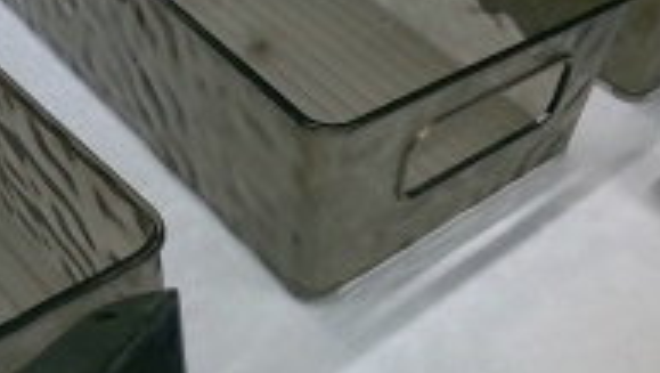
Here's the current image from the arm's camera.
| direct distance the spot at pixel [251, 313]–the spot at pixel [83, 104] (cm) | 12 |
| the spot at pixel [83, 104] depth from viewpoint (cm) | 32 |
| distance camera to the spot at pixel [528, 5] (cm) | 31 |
